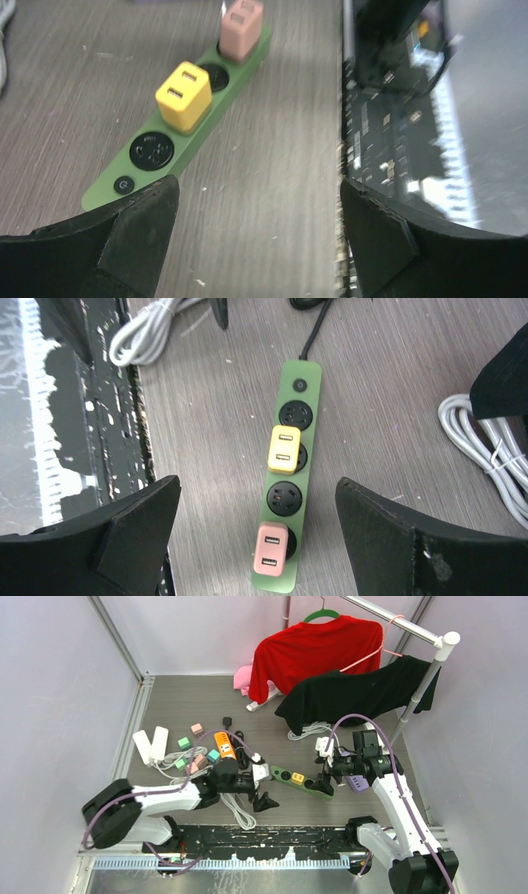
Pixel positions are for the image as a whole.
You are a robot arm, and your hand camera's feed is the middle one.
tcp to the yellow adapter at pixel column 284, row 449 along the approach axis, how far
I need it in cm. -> 7.1 centimetres
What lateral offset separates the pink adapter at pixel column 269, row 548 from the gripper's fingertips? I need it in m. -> Right 0.010 metres
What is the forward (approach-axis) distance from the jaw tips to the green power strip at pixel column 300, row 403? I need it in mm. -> 144 millimetres
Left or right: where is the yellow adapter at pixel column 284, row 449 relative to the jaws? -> Right
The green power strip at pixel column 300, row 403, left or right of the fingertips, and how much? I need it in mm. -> Right 47 millimetres
